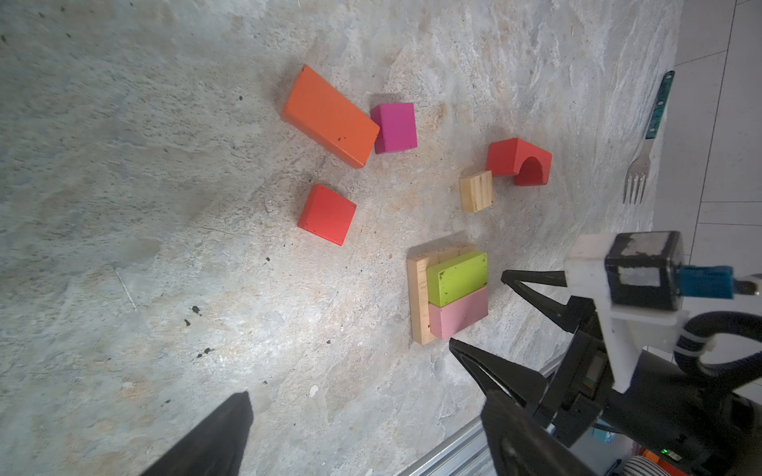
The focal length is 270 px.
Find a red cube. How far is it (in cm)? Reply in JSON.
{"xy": [328, 215], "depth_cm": 17.8}
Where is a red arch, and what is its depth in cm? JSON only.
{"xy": [518, 161], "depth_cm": 24.5}
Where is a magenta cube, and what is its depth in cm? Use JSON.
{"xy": [395, 127], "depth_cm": 19.3}
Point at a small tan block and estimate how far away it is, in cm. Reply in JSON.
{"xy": [477, 191], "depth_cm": 24.6}
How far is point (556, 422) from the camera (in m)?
0.186
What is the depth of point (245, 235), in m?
0.169
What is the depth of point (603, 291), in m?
0.153
